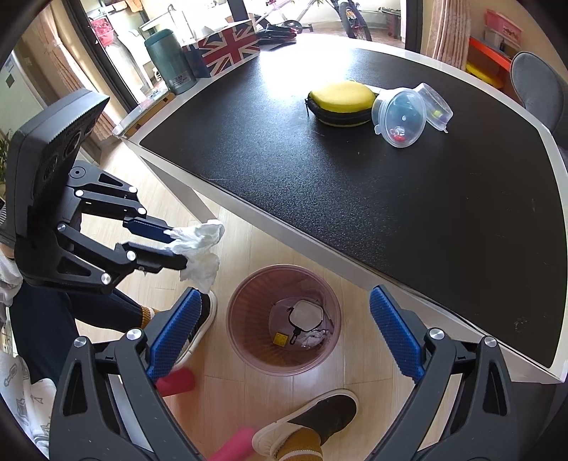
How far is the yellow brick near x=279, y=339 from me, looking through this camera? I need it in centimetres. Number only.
51.5
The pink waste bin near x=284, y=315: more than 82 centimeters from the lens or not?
no
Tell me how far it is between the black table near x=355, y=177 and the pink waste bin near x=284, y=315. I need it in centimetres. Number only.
46.2
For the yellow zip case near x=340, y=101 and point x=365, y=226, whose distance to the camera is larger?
yellow zip case near x=340, y=101
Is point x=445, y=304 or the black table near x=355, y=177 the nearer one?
point x=445, y=304
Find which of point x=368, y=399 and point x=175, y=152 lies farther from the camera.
point x=368, y=399
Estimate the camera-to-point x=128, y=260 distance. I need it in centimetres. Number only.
12.2
